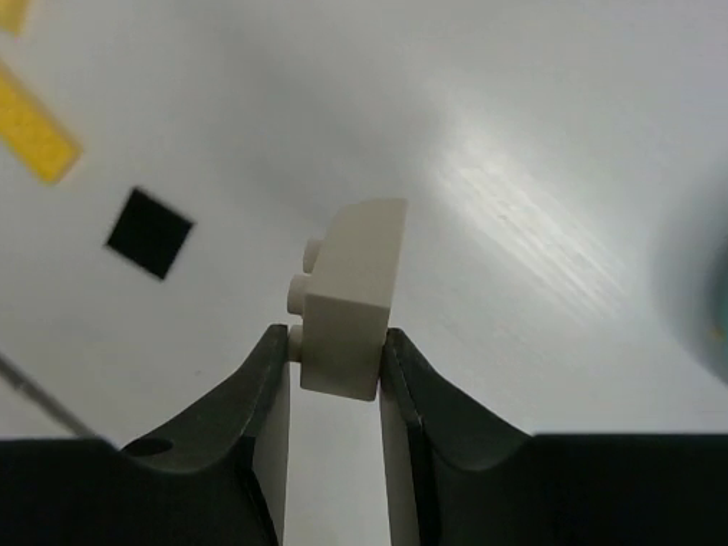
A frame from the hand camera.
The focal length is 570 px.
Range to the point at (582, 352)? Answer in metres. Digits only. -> 0.367
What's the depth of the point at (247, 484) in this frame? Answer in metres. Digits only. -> 0.070
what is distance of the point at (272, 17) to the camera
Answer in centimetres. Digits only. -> 33.6
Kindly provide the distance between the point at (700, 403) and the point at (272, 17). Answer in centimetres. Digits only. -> 36.2
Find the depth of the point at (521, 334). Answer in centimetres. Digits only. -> 36.7
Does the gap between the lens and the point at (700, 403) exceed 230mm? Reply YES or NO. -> YES.
